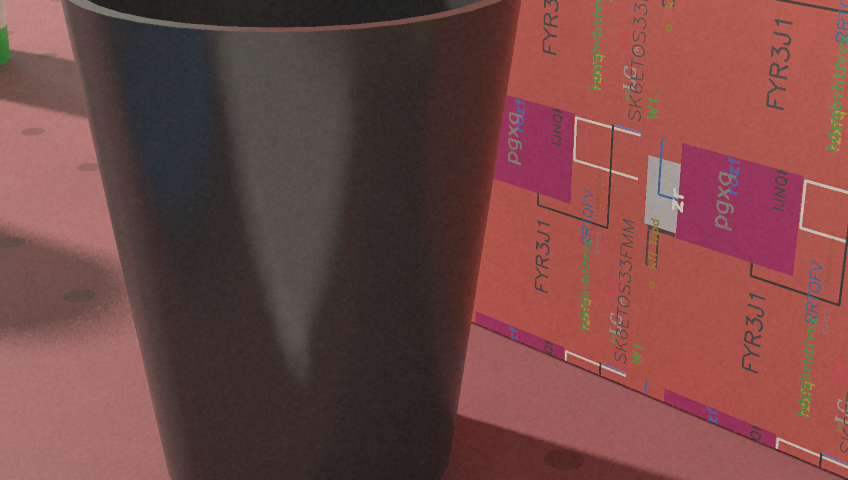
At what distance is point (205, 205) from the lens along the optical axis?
26.5 centimetres

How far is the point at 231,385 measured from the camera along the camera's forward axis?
0.284 meters

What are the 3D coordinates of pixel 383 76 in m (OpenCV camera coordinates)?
(-0.007, -0.028, 0.255)

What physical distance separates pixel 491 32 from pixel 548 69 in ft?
0.260

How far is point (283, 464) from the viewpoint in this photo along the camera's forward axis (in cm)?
29.1

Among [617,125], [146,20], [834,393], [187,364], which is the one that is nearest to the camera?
[146,20]

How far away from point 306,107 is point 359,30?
0.016m

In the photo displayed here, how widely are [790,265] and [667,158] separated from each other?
0.037 m

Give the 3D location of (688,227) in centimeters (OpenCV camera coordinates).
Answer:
(5.9, -0.3, 32.9)

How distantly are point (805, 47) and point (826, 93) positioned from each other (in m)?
0.010

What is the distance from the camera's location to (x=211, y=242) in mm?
269

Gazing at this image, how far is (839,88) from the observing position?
29.2cm

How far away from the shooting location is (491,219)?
0.373m

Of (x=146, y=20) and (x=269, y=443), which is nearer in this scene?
(x=146, y=20)

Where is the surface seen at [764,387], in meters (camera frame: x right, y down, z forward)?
(0.076, 0.033, 0.326)

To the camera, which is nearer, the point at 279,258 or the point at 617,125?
the point at 279,258

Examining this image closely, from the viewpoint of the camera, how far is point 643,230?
0.339 meters

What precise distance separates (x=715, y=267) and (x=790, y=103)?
0.044m

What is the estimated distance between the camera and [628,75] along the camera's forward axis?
329mm

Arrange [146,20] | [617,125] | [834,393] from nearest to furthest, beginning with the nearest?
[146,20]
[834,393]
[617,125]

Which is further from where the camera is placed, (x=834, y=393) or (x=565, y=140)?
(x=565, y=140)

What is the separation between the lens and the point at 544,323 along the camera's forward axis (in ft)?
1.213
